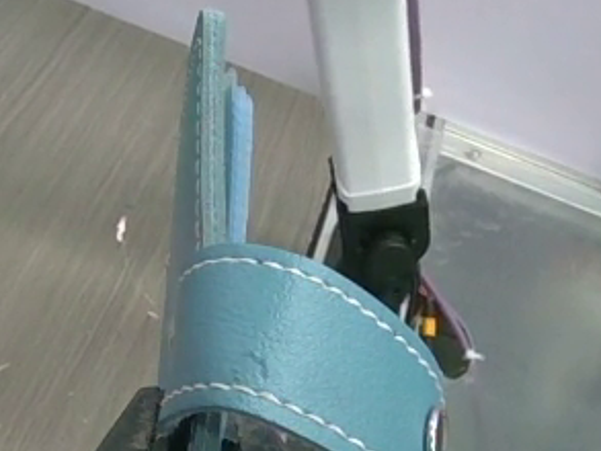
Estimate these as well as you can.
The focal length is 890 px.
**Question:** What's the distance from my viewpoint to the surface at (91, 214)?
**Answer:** 72.6 centimetres

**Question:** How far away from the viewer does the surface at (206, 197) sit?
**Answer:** 13.2 centimetres

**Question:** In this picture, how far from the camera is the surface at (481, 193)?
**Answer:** 91.2 centimetres

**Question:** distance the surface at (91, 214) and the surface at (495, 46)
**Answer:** 43.3 centimetres

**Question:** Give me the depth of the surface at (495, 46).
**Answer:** 90.3 centimetres

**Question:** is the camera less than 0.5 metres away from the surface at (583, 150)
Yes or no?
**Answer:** no

